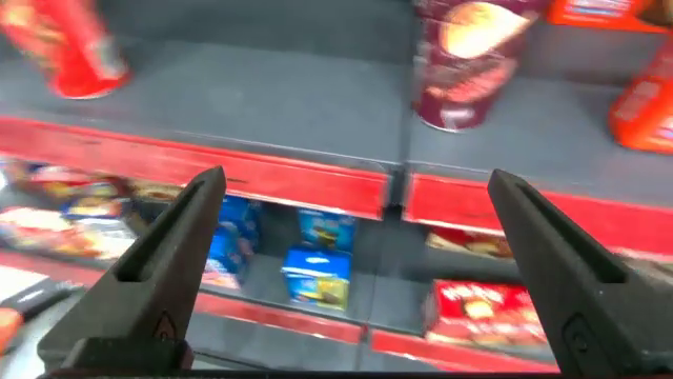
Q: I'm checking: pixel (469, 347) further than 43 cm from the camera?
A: yes
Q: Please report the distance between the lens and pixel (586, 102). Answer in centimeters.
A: 29.7 cm.
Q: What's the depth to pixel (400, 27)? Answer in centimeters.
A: About 37.5 cm from the camera.
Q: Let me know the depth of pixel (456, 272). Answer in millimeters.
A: The camera is 610 mm from pixel (456, 272).
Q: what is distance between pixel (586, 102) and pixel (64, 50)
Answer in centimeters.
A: That's roughly 43.4 cm.
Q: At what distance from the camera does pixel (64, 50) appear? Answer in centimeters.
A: Roughly 27.2 cm.
